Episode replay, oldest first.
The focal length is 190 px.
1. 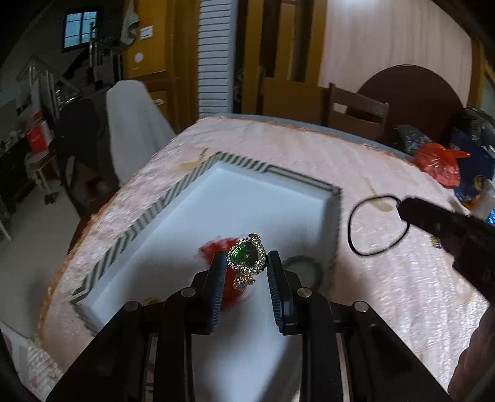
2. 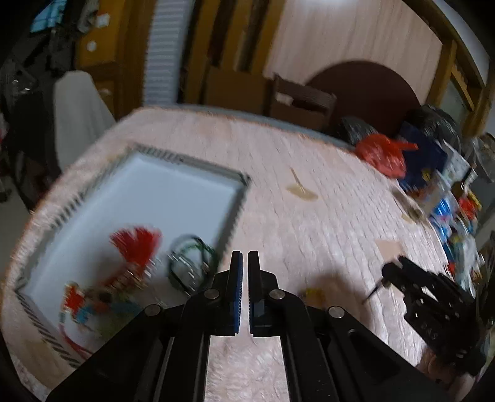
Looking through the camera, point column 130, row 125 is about sixteen inches away.
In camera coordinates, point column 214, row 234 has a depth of ten inches.
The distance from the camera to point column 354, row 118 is thirty-two inches.
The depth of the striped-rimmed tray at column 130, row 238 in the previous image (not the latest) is eight inches.
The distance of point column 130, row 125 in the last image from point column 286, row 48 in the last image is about forty inches.
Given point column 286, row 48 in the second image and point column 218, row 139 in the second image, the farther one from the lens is point column 286, row 48 in the second image.
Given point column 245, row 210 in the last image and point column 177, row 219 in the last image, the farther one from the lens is point column 245, row 210 in the last image.
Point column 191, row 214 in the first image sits ten inches from the camera.
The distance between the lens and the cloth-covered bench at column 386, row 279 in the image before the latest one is eight inches.
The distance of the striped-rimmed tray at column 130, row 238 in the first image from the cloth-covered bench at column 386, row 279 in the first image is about thirteen inches.
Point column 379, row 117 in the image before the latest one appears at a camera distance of thirty-two inches.
